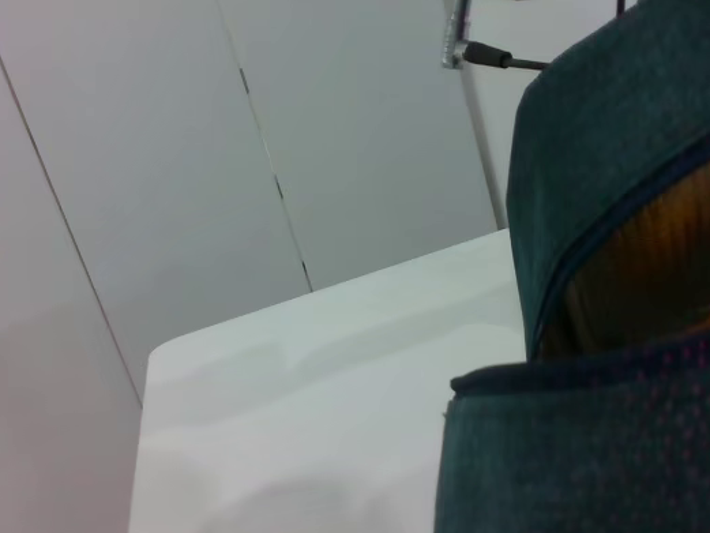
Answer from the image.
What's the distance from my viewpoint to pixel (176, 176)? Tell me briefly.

In this image, the depth of pixel (176, 176) is roughly 1417 mm.

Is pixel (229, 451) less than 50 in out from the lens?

yes

